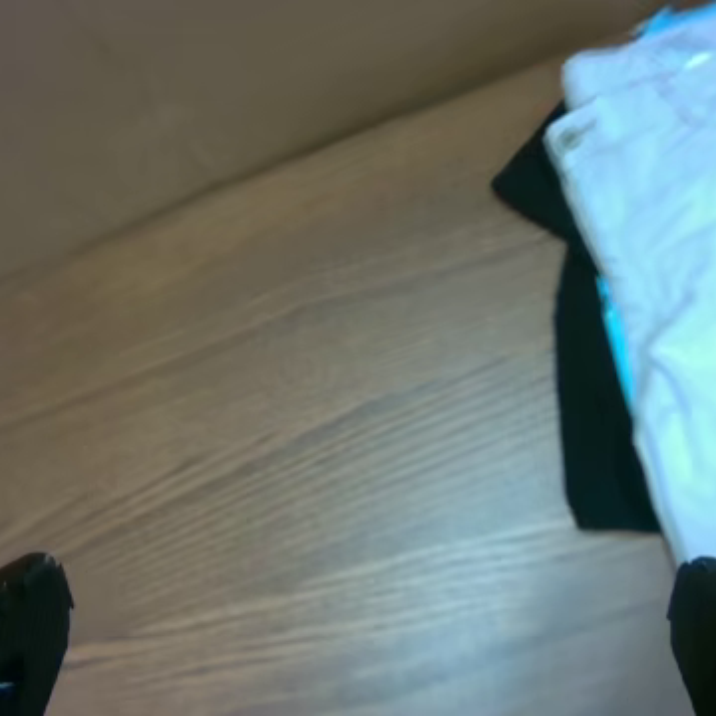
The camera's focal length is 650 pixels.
Q1. Along the approach vector, what's the offset from the TCP to the black garment at (605, 488)?
[A] 0.289 metres [B] 0.121 metres [C] 0.187 metres
A1. [A] 0.289 metres

Q2. Say whether the arm needs to shift left or right to align with the black garment at (605, 488).
[A] left [B] right
A2. [B] right

